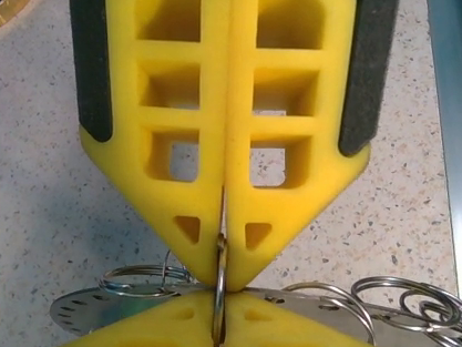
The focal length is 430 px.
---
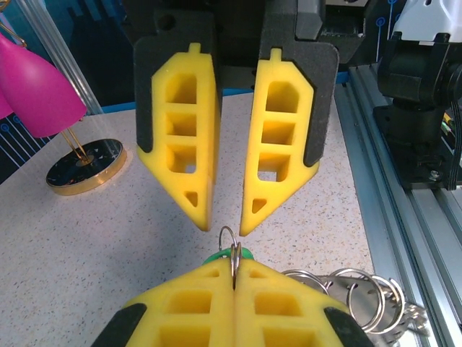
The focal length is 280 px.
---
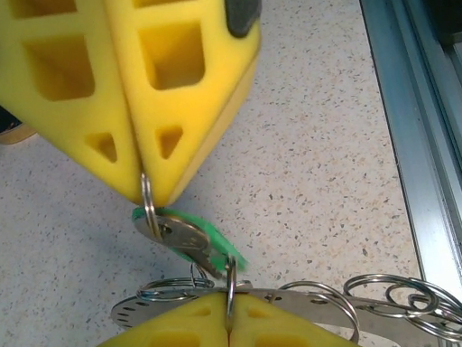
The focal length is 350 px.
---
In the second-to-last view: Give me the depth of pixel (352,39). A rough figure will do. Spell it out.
Twelve centimetres.
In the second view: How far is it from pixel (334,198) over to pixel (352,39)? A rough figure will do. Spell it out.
Twenty-eight centimetres.
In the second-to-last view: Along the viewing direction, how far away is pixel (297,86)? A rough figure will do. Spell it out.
Nine centimetres.
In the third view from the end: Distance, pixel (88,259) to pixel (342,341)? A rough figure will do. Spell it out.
Twenty-five centimetres.
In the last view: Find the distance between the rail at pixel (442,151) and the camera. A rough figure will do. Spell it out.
Twenty-six centimetres.
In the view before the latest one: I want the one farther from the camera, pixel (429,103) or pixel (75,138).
Pixel (75,138).
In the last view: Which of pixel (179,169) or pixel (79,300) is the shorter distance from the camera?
Pixel (179,169).
